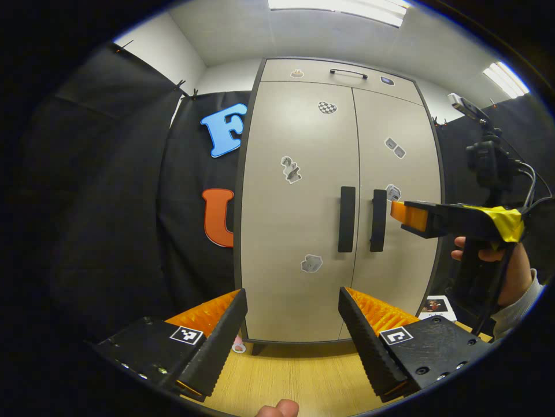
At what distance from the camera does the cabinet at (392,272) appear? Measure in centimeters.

It's 33.8 centimeters away.

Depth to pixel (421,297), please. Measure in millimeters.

About 332 millimeters.

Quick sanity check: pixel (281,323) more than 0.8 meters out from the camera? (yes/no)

No

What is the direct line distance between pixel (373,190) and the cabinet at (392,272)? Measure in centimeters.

Looks like 21.9 centimeters.

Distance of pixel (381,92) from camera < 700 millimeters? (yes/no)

Yes

